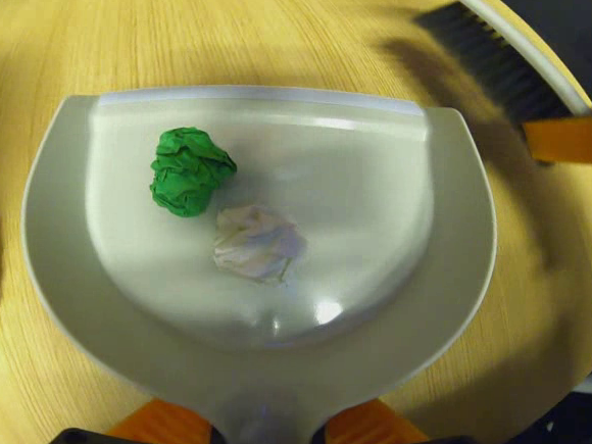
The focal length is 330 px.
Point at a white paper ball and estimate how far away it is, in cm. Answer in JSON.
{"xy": [258, 241], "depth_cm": 13.1}
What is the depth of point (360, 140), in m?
0.141
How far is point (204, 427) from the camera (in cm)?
8.5
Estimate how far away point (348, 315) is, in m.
0.131
